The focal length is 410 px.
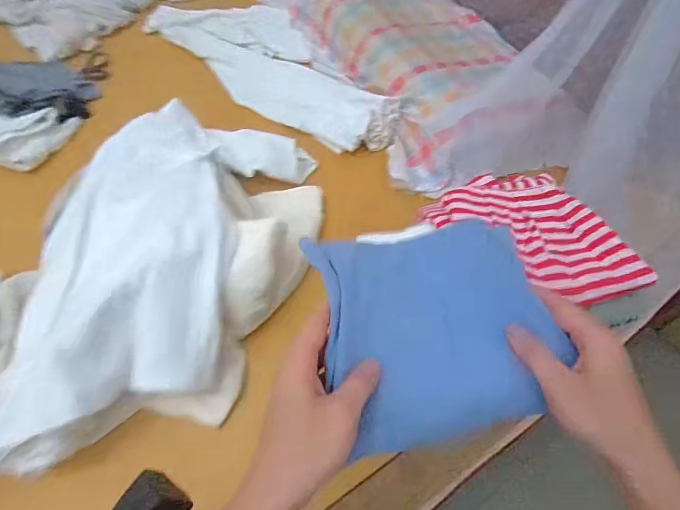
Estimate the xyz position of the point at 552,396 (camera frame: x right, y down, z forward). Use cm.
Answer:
(14.3, 9.5, 26.4)

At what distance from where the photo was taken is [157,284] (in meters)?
0.495

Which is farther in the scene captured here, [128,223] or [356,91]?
[356,91]

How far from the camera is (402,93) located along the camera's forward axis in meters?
0.735

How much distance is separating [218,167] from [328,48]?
0.488 m

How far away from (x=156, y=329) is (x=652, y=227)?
772 mm

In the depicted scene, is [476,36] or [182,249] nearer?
[182,249]

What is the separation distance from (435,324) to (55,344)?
1.346 ft

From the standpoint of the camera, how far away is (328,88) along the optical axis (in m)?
0.823

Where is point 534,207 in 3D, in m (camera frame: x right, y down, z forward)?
(0.252, -0.061, 0.518)

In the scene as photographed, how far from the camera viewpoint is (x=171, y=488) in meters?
0.250

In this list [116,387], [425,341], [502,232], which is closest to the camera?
[425,341]

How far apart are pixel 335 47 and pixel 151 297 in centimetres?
70.0

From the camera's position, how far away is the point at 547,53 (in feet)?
1.873

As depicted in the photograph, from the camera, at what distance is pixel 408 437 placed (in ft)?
0.899

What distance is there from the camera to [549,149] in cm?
75.7

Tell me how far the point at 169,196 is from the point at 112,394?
0.256 meters

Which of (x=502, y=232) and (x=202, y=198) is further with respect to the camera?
(x=202, y=198)

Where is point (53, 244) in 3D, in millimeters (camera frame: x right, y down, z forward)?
(-378, -13, 565)

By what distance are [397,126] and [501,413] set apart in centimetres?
59.2

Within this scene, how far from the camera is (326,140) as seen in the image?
77.3 cm

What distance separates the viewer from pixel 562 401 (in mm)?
260

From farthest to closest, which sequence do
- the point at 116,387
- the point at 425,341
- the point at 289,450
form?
the point at 116,387, the point at 425,341, the point at 289,450
